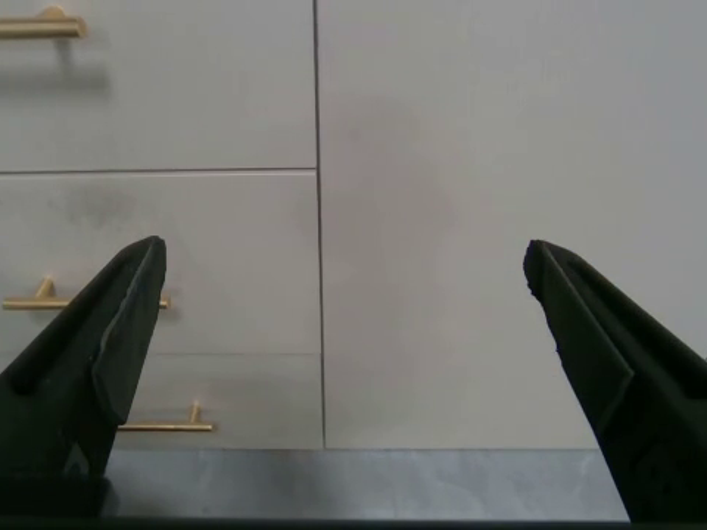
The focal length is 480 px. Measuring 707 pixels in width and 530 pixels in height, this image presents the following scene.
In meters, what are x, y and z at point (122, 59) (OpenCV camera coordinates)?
(-0.136, -0.121, 0.270)

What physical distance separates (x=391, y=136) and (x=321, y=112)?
0.048 meters

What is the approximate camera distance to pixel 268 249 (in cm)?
38.1

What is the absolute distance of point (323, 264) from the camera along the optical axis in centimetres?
39.4

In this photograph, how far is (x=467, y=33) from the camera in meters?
0.270

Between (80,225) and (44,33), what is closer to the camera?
(44,33)

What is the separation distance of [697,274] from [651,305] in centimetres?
4.4

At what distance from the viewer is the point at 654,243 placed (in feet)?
1.276

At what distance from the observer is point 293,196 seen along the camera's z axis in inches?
13.59

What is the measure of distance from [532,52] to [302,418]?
1.510 feet

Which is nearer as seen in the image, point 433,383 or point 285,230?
point 285,230

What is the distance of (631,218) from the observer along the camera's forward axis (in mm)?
370

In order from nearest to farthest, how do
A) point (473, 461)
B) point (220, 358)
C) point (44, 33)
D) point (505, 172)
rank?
point (44, 33) < point (505, 172) < point (220, 358) < point (473, 461)

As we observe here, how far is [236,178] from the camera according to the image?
1.088 ft

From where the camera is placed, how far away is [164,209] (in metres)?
0.348

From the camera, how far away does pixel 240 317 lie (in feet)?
1.444

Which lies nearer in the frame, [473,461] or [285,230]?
[285,230]

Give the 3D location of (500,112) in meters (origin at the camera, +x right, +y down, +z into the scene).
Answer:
(0.089, -0.094, 0.305)

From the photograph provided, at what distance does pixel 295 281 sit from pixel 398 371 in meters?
0.171

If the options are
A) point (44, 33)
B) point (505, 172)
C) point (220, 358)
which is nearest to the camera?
point (44, 33)

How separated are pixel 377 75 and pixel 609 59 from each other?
0.130 m

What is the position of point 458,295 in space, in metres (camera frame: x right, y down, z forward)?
(0.090, 0.027, 0.426)

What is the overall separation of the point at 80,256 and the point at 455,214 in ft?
0.995
